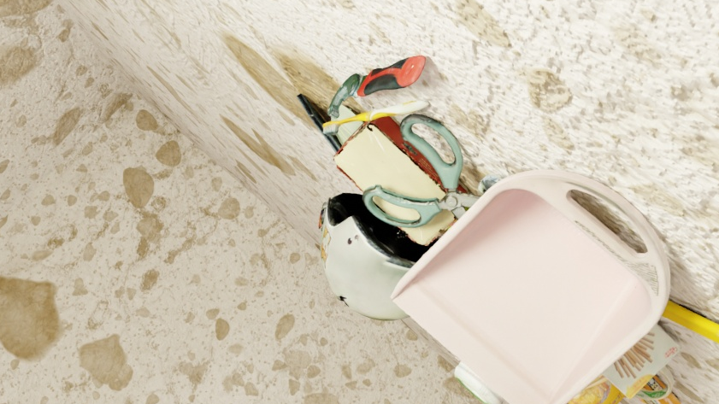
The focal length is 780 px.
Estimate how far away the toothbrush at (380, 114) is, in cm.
93.8
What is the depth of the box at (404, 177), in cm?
100.0
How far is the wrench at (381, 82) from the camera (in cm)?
88.7
